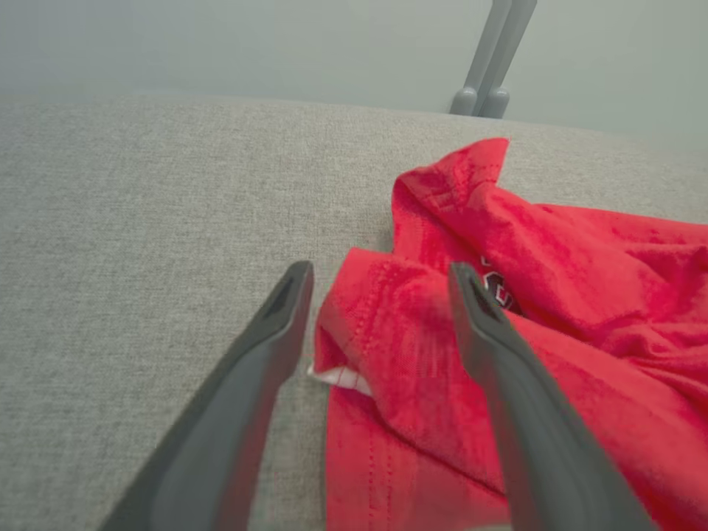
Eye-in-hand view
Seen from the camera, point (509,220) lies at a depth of five inches.
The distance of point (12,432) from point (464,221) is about six inches.
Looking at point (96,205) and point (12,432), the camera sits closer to point (12,432).
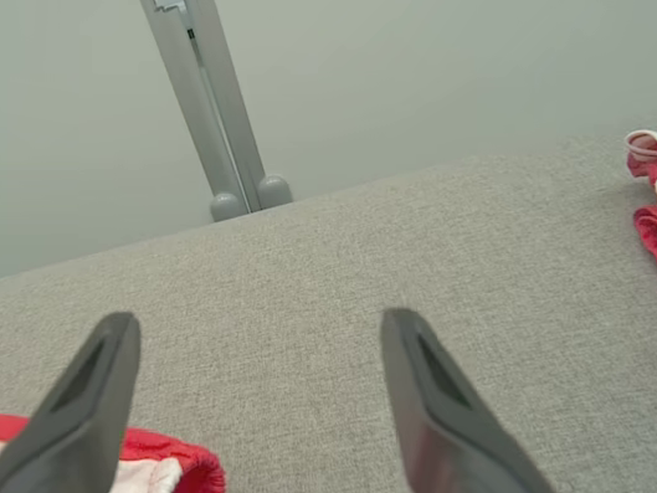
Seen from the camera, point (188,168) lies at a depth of twenty-nine inches.
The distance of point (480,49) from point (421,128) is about four inches.
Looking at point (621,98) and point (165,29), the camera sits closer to point (165,29).
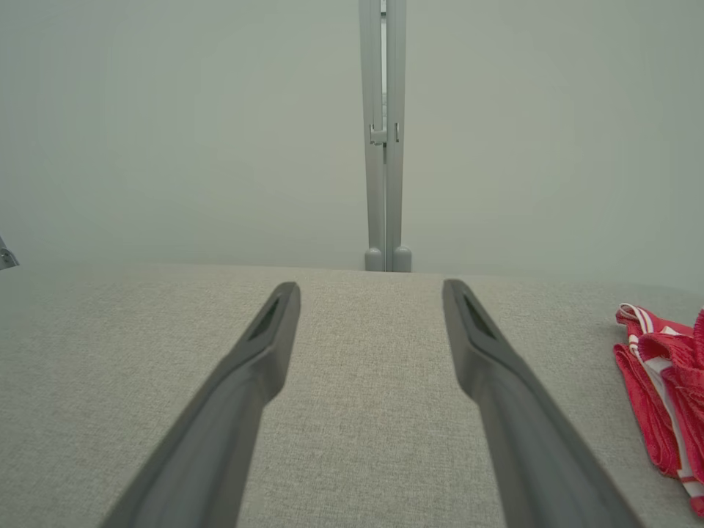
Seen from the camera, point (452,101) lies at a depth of twenty-five inches.
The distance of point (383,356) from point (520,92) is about twenty-one inches.
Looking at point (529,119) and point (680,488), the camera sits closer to point (680,488).
